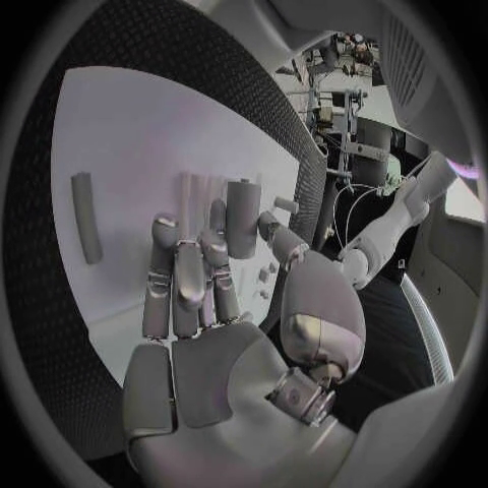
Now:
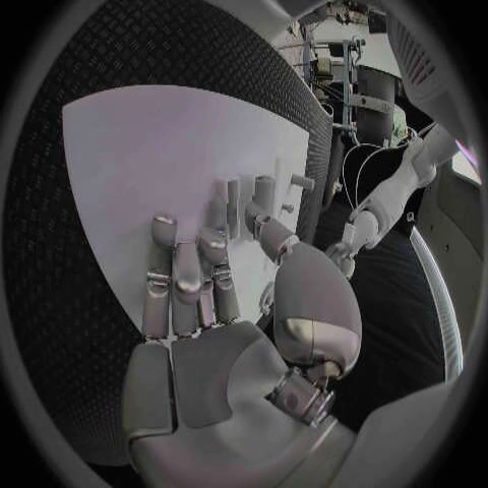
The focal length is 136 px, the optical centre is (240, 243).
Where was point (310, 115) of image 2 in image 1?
[302, 146]
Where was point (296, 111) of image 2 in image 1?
[288, 138]
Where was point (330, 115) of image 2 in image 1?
[325, 155]
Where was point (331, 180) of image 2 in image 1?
[324, 223]
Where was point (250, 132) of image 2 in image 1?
[238, 142]
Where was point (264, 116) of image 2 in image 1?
[254, 132]
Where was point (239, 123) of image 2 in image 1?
[227, 130]
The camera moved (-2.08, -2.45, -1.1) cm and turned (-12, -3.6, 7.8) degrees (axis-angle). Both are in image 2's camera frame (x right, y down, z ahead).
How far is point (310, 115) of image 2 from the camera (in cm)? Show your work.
In image 1: (302, 146)
Lens distortion: too large to triangulate
Depth by eye ≈ 25.2 cm
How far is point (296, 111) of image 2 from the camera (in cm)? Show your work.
In image 1: (288, 138)
Lens distortion: too large to triangulate
Depth by eye ≈ 19.9 cm
